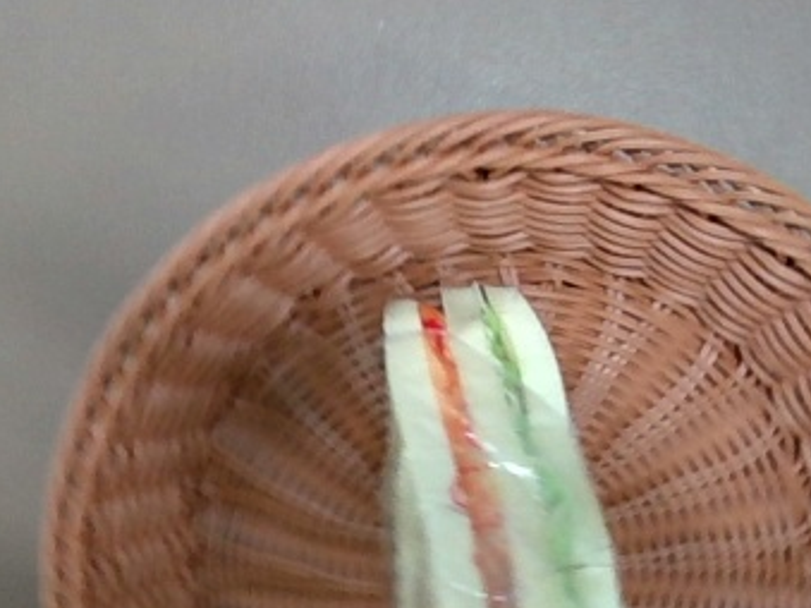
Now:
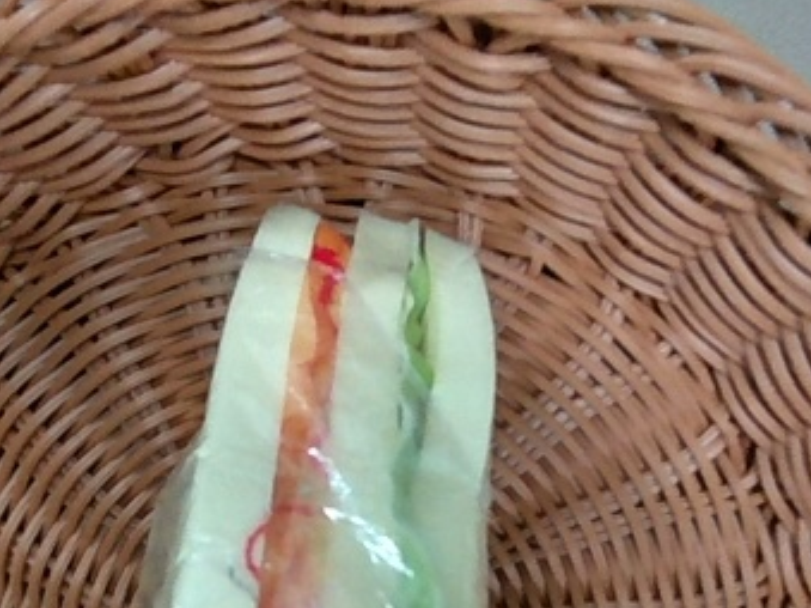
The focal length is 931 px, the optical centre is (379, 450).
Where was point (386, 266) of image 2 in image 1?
[468, 317]
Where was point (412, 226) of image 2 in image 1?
[474, 287]
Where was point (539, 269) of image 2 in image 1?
[560, 284]
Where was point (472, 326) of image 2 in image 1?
[532, 335]
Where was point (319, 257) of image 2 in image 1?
[427, 325]
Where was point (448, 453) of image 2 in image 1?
[543, 411]
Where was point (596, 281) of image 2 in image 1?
[600, 279]
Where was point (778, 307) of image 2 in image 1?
[711, 260]
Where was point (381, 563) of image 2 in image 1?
[527, 479]
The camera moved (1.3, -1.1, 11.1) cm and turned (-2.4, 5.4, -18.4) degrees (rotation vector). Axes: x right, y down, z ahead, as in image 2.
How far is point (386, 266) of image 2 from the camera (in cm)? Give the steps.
Match in image 1: (468, 317)
Lens distortion: small
Corrected for the turn = (468, 317) rotated by (2.4, -5.4, 18.4) degrees = (425, 300)
Disparity in x = 425 - 386 = 39 px
Pixels from centre = 425 - 379 = 46 px
Depth = (focal length * move right - pixels from centre * move ahead) / disparity = (931 * 1.3 - 46 * 11.1) / 39 = (1210.3 - 510.6) / 39 = 699.7 / 39 = 17.9 cm
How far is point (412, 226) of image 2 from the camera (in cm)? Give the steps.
Match in image 1: (474, 287)
Lens distortion: small
Corrected for the turn = (474, 287) rotated by (2.4, -5.4, 18.4) degrees = (441, 273)
Disparity in y = 273 - 226 = 47 px
Pixels from centre = 273 - 450 = -177 px
Depth = (focal length * move down - pixels from centre * move ahead) / disparity = (931 * (-1.1) - (-177) * 11.1) / 47 = (-1024.1 - (-1964.7)) / 47 = 940.6 / 47 = 20.0 cm
